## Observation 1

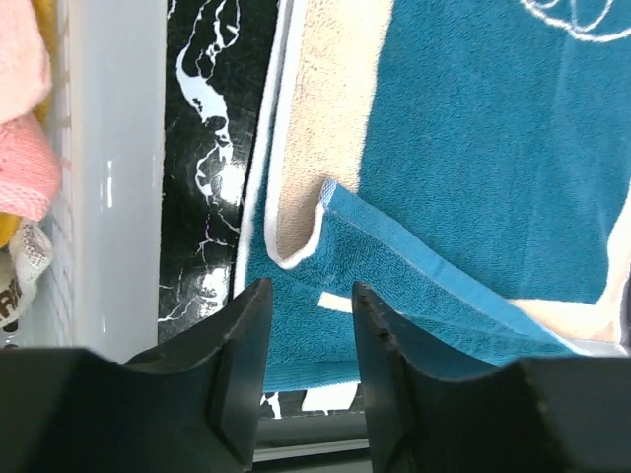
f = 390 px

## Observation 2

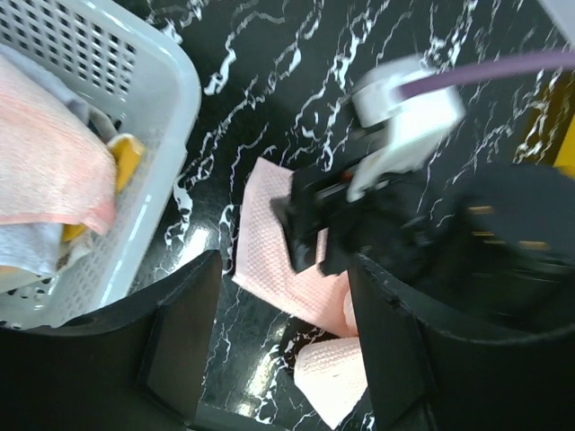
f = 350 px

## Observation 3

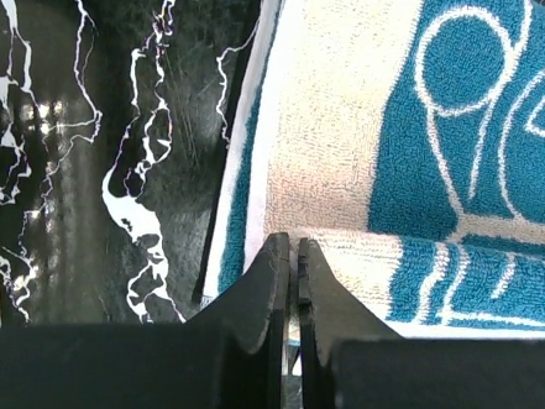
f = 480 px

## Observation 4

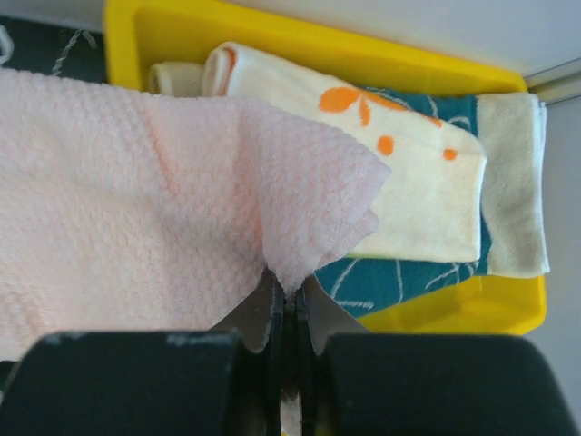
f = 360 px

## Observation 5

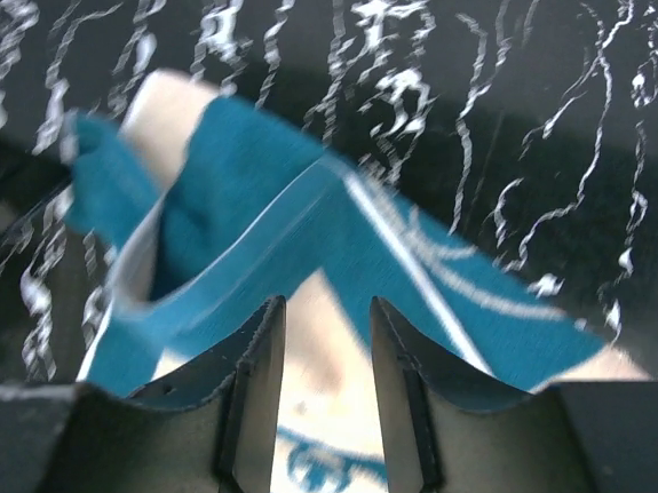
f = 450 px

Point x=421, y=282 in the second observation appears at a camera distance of 18.2 centimetres.
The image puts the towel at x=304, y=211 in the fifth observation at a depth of 25.6 centimetres.
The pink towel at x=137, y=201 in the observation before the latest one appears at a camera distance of 14.1 centimetres.
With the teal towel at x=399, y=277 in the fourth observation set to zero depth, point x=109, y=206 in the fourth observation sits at -15.5 centimetres.
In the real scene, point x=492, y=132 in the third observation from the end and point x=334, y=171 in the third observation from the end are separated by 7.8 centimetres, point to point.
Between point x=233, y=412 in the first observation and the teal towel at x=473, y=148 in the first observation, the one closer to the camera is point x=233, y=412 in the first observation.
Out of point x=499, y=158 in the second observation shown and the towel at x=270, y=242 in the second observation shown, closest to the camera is the towel at x=270, y=242 in the second observation shown.
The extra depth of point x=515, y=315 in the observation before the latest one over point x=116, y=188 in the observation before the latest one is 20.8 centimetres.
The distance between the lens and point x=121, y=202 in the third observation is 20.7 centimetres.
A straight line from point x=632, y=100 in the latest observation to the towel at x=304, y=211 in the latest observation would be 20.3 centimetres long.
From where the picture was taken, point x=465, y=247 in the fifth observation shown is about 26.0 centimetres away.
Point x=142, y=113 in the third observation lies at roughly 19.9 centimetres from the camera.
